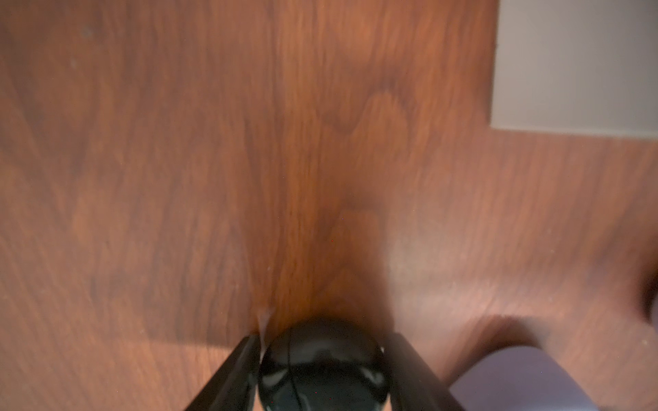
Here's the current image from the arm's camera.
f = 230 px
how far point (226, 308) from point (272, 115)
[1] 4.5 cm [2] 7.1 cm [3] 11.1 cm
2
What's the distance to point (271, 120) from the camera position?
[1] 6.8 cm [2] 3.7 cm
1
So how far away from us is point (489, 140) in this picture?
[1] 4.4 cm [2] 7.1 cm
2
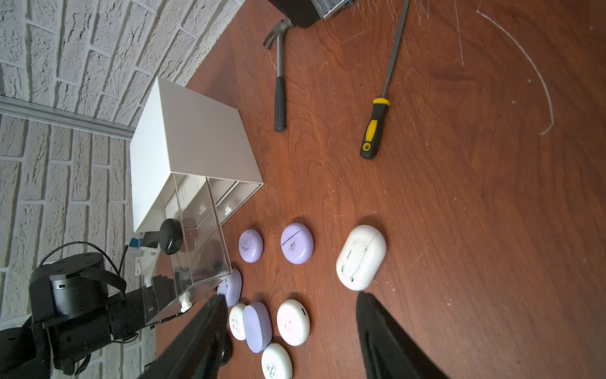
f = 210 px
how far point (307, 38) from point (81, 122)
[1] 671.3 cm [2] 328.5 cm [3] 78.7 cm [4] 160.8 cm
3
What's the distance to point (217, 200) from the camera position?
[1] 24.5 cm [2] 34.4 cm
2
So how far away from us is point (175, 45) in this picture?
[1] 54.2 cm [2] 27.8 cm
1
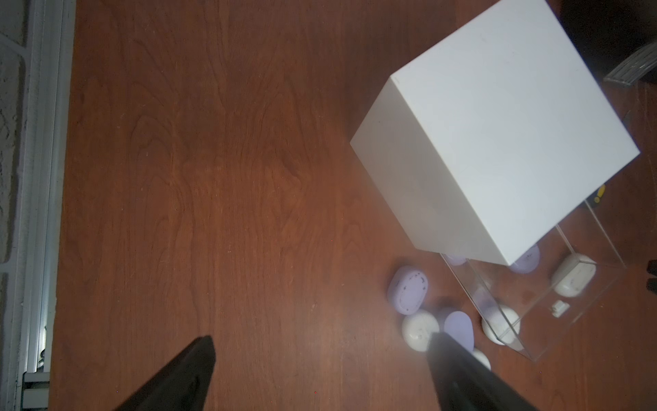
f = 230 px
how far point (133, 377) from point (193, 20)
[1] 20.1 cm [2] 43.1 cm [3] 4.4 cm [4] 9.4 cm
2
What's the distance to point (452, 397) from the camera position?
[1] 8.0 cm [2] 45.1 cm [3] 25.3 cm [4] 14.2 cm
1
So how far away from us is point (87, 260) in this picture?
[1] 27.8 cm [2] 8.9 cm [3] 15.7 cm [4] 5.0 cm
1
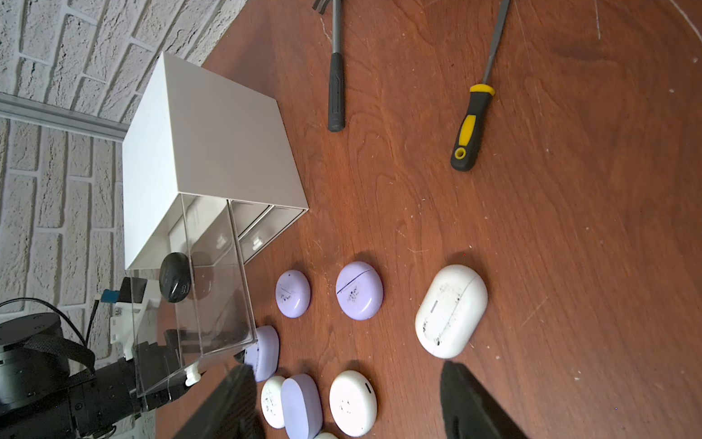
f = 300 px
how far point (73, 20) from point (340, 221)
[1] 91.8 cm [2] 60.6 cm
2
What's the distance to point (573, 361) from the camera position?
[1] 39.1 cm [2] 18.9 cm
2
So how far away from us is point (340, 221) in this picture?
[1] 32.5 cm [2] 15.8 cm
1
